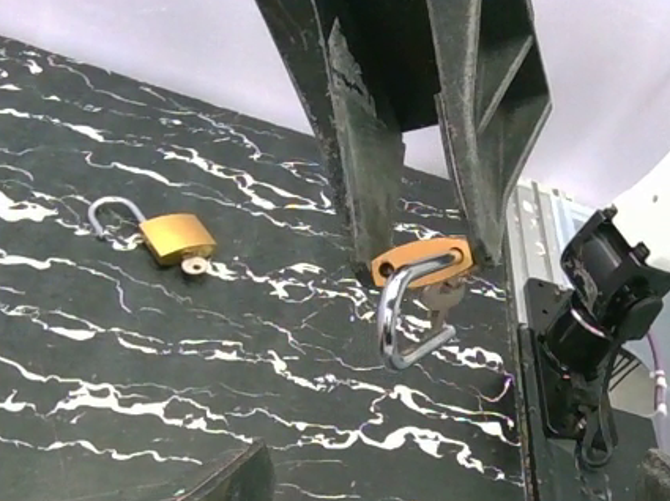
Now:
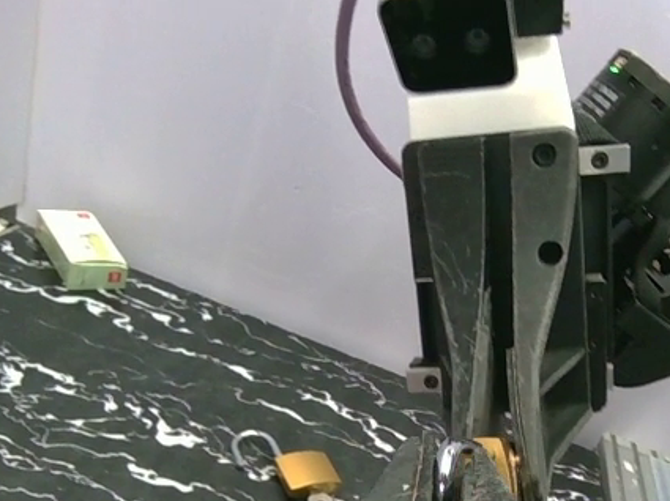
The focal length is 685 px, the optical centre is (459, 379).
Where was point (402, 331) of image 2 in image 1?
[276, 79]
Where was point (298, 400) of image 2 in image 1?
[160, 160]
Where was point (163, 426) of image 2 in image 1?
[3, 199]
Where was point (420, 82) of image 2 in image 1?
moved
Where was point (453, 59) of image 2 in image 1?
moved
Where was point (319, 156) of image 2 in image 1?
out of view
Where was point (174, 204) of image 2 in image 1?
out of view
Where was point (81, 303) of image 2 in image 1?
out of view
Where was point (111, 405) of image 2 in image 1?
out of view
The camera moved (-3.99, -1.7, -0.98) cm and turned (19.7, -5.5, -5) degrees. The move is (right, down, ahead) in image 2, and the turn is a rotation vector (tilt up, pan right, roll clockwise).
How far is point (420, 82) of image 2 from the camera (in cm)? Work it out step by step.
Same point in image 1: it moved, so can't triangulate
Estimated depth ≈ 23.9 cm
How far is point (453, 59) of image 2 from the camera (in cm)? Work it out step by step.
Same point in image 1: it moved, so can't triangulate
Estimated depth ≈ 23.2 cm
